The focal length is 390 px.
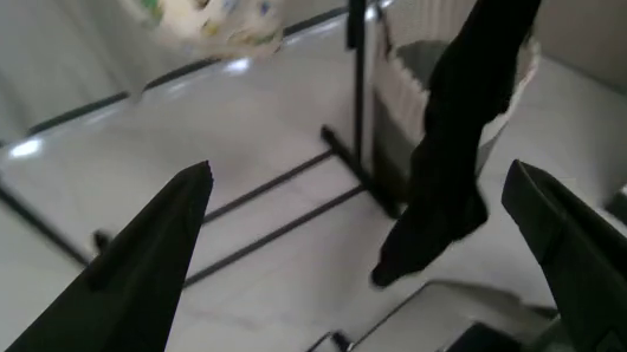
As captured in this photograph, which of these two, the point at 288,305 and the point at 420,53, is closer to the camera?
the point at 288,305

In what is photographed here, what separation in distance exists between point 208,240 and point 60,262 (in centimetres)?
38.5

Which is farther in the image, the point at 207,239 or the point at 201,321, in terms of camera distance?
the point at 207,239

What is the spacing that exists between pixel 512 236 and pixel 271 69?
3.447 ft

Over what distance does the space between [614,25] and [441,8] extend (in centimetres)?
76.8

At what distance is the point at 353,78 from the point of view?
148.2 cm

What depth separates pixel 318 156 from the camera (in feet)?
3.997

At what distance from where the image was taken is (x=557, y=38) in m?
1.484

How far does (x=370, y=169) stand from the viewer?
3.884ft

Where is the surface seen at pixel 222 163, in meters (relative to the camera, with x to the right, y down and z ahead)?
(-0.284, -0.037, 1.225)

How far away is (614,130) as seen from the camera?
1.267 m

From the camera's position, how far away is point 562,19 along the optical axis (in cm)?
144.2

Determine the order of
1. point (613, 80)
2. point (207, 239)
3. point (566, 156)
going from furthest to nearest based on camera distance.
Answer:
1. point (613, 80)
2. point (566, 156)
3. point (207, 239)

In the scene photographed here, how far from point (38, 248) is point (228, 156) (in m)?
0.572

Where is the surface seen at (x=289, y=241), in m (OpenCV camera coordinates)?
(-0.064, 0.179, 1.041)

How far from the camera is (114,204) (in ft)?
3.726

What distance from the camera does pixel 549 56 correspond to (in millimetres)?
1534

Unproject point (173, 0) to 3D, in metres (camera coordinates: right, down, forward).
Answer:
(-0.197, -0.247, 0.551)

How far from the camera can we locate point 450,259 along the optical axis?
38.74 inches

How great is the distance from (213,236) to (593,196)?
110.5 cm

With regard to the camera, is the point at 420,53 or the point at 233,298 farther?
the point at 420,53

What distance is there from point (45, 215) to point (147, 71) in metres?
0.600

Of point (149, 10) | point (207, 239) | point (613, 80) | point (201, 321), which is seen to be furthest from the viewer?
point (613, 80)
